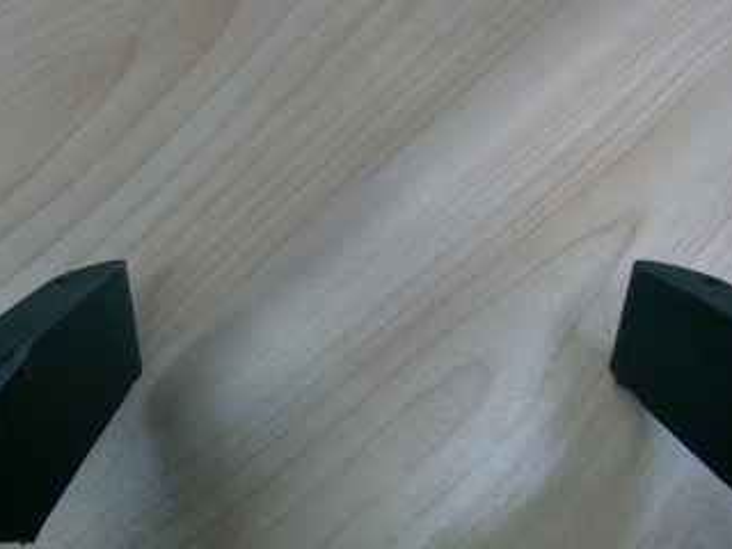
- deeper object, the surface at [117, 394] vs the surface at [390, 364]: The surface at [390, 364].
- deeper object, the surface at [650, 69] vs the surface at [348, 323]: The surface at [650, 69].
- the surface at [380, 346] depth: 11.1 cm.
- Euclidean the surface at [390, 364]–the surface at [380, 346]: 0.5 cm.
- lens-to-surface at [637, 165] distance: 13.1 cm.
